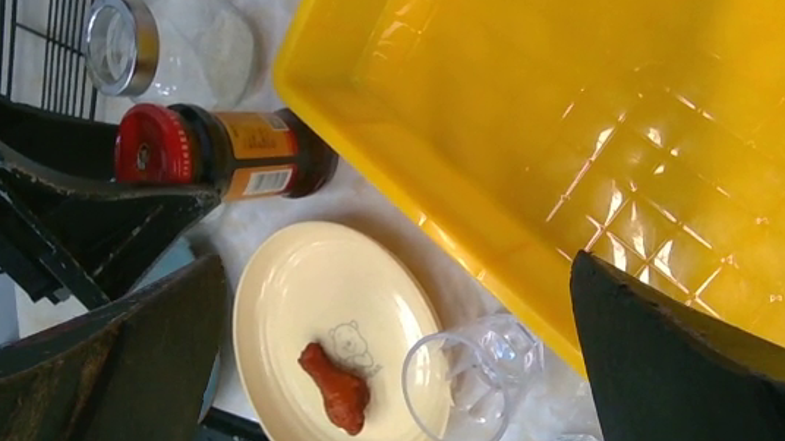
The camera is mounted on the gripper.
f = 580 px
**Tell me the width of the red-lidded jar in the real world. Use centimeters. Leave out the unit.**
5.3

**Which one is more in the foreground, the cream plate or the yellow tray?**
yellow tray

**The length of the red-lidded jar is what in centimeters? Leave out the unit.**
14.1

